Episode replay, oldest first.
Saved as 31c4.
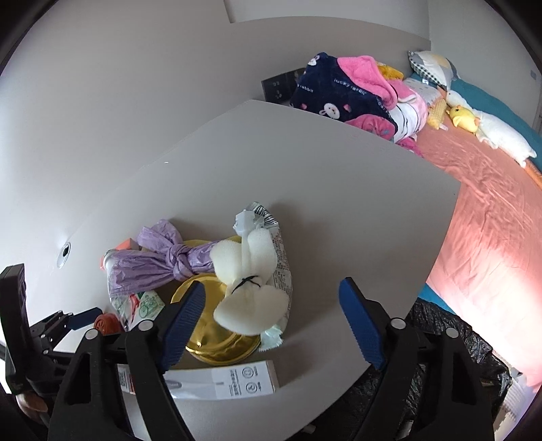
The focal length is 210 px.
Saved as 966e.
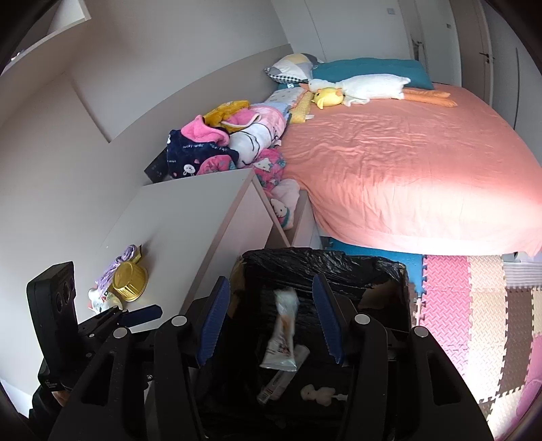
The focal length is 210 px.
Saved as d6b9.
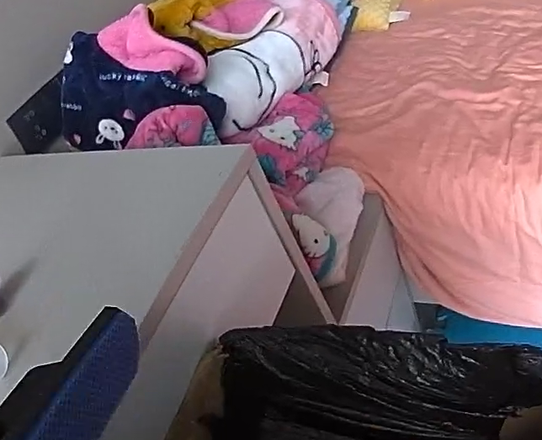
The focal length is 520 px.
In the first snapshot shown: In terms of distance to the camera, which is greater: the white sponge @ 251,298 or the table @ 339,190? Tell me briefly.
That would be the table.
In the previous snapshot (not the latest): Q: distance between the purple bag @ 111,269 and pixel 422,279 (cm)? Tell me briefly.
It's about 120 cm.
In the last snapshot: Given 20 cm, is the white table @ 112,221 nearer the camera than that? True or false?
False
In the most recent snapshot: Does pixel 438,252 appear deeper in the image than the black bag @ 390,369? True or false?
True
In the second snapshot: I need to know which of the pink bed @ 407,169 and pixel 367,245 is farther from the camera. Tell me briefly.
Pixel 367,245 sits farther back.
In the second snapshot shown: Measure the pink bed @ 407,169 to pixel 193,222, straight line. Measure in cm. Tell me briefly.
My estimate is 78 cm.
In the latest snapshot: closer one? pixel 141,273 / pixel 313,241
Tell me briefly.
pixel 141,273
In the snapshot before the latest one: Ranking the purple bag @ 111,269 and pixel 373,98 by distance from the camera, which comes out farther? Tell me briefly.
Pixel 373,98 is deeper.
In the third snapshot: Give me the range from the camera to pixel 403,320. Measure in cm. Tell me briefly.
Its depth is about 102 cm.
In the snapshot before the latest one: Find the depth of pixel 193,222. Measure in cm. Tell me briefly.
It's about 41 cm away.
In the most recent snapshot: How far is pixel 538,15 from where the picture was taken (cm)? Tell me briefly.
Roughly 106 cm.
